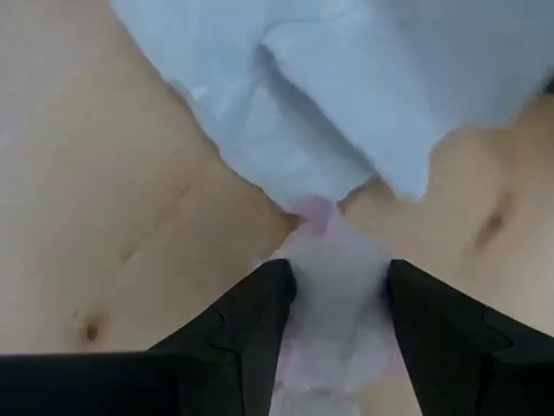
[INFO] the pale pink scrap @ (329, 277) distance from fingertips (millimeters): 3
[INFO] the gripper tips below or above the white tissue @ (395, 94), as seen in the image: below
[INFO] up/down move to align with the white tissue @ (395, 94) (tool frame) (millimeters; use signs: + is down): -50
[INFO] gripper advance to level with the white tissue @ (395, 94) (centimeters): 2.5
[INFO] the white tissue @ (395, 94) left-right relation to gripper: right
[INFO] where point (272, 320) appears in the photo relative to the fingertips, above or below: below
